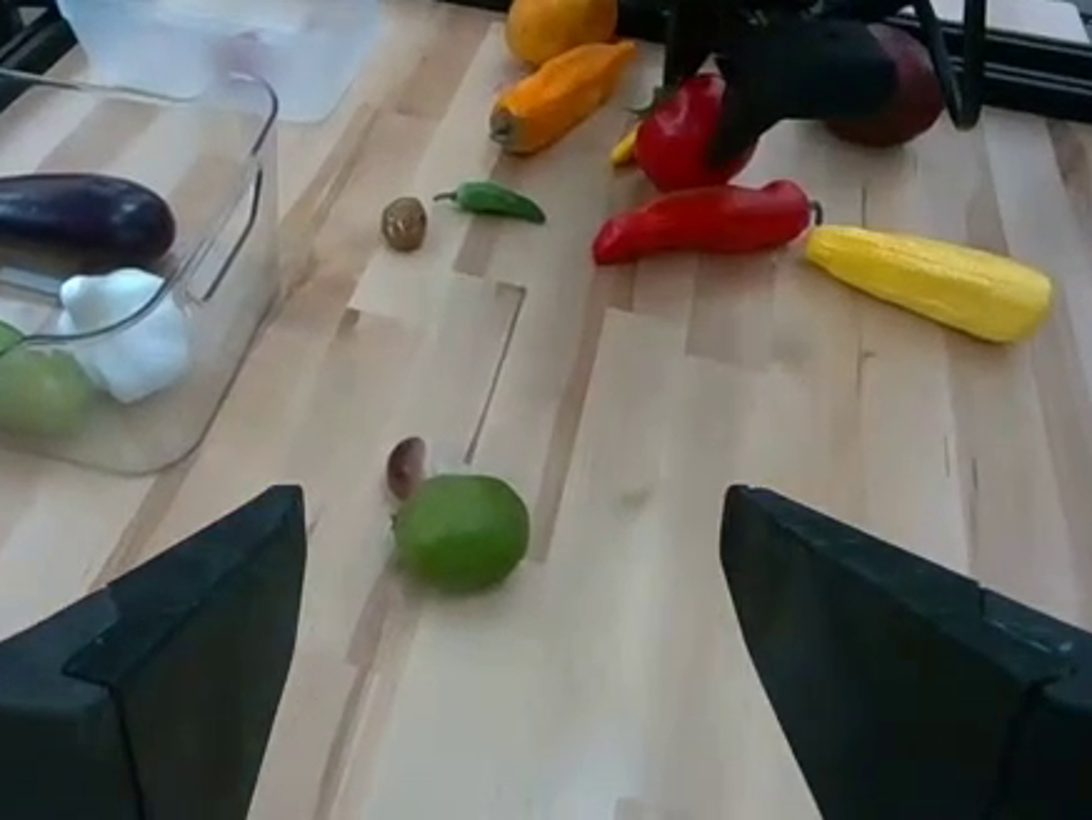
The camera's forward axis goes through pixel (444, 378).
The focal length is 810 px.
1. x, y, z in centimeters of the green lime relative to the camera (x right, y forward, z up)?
[0.5, 30.8, -5.7]
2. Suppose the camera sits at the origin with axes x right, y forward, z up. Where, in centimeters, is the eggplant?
[-21.3, 41.0, 8.2]
